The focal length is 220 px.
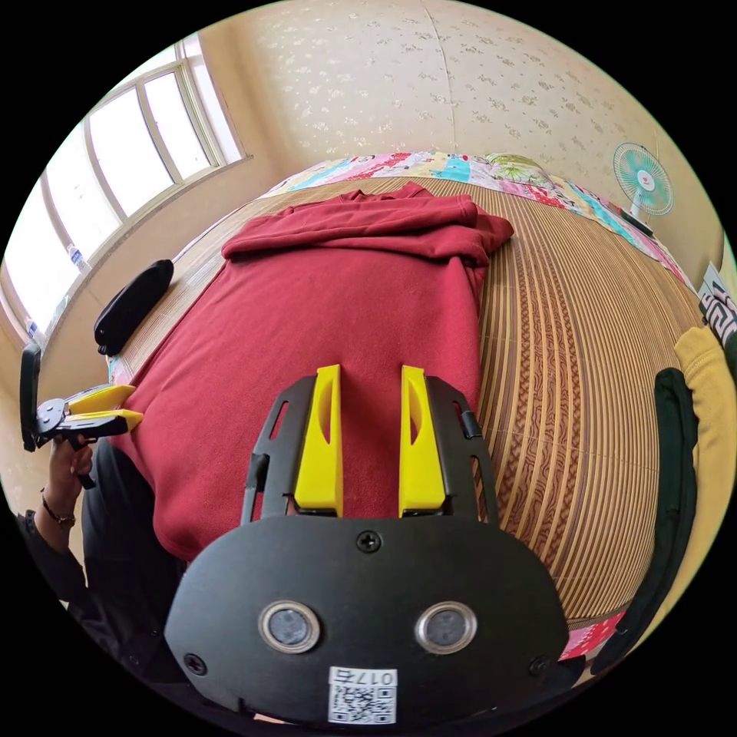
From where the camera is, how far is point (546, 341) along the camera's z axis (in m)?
0.201

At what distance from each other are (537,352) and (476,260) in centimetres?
14.8

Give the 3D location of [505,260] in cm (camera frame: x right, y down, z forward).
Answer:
(22.3, -19.0, 28.4)

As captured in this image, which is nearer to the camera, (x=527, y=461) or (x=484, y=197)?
(x=527, y=461)

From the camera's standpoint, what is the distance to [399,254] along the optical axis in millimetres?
288

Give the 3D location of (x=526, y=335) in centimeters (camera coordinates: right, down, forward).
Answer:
(18.3, -4.8, 21.1)

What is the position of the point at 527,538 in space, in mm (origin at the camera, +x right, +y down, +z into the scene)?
(126, 130, 116)

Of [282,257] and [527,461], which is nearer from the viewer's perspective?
[527,461]

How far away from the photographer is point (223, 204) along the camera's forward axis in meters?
1.122

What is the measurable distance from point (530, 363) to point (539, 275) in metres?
0.182

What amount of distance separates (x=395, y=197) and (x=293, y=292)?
0.393 metres

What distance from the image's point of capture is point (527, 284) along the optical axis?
250mm

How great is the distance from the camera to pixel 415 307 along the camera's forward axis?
233 mm

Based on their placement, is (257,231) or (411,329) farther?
(257,231)

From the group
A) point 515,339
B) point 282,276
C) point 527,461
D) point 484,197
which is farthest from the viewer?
point 484,197

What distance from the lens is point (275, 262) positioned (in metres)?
0.329

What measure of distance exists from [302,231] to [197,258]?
1.818 ft

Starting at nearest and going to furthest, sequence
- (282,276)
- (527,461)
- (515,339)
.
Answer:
(527,461) → (515,339) → (282,276)

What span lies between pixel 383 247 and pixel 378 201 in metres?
0.175

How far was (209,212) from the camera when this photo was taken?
106.7 centimetres

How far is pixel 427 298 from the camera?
23.9 cm

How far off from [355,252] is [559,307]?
1.020 ft

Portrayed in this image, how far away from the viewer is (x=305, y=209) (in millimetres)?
399
